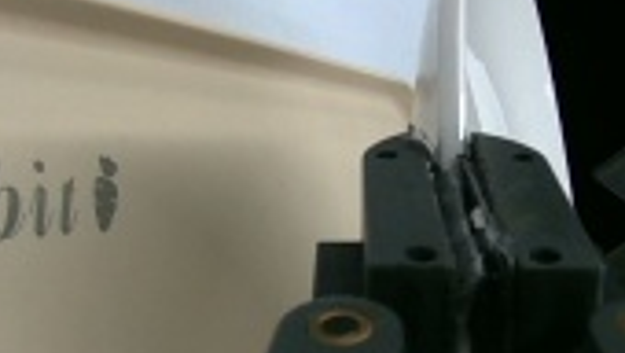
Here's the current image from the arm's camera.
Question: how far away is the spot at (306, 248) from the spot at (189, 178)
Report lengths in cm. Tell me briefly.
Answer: Around 7.5 centimeters.

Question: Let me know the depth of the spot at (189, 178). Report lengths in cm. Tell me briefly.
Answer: 24.6 centimeters, roughly.

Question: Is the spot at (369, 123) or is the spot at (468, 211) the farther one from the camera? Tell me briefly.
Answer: Looks like the spot at (369, 123).

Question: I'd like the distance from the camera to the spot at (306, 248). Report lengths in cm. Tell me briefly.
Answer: Approximately 30.6 centimeters.

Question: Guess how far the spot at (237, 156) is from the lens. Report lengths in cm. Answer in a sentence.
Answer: The depth is 27.6 centimeters.

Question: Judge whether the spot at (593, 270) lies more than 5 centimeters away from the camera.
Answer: Yes.

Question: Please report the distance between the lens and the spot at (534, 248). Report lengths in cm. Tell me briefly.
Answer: About 8.3 centimeters.

